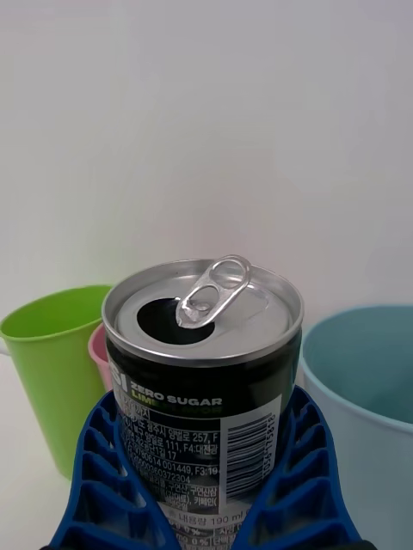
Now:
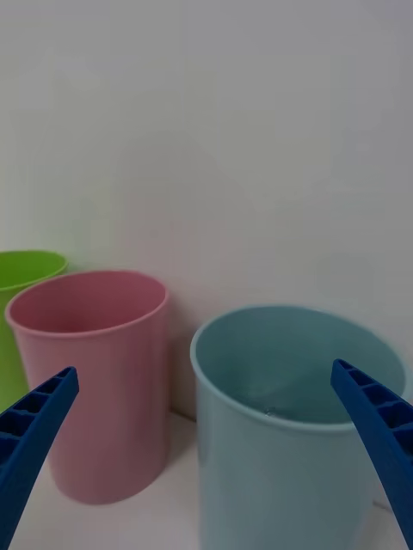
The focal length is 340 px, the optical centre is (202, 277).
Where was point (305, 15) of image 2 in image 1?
[363, 0]
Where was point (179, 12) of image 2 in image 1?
[221, 25]
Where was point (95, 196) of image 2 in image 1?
[147, 222]
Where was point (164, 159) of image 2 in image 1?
[220, 173]
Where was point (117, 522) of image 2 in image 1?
out of view
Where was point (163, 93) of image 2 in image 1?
[212, 107]
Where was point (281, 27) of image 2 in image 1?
[337, 19]
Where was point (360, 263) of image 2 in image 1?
out of view
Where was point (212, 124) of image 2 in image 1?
[270, 129]
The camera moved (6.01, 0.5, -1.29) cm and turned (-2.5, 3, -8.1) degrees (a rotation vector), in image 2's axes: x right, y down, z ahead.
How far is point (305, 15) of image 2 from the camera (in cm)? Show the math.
Match in image 1: (363, 0)
Lens distortion: too large to triangulate
Estimated depth ≈ 28.0 cm
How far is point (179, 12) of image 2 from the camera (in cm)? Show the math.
Match in image 1: (221, 25)
Lens distortion: too large to triangulate
Estimated depth ≈ 32.7 cm
